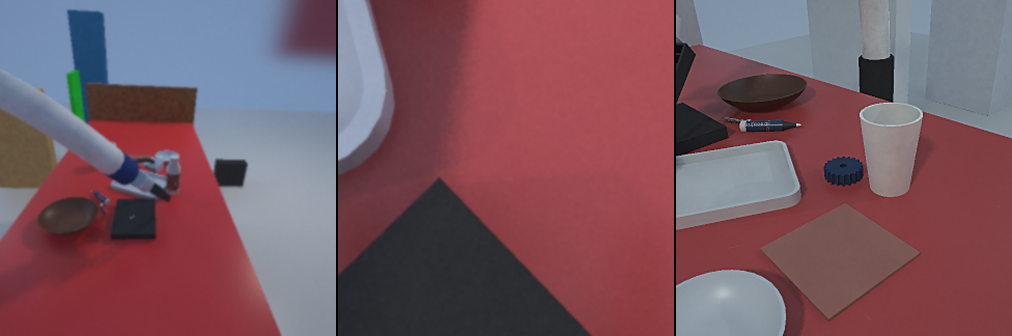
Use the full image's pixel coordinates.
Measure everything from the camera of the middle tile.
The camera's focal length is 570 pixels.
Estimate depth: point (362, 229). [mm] 143 millimetres
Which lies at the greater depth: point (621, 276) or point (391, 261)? point (621, 276)
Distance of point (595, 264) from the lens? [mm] 146 millimetres
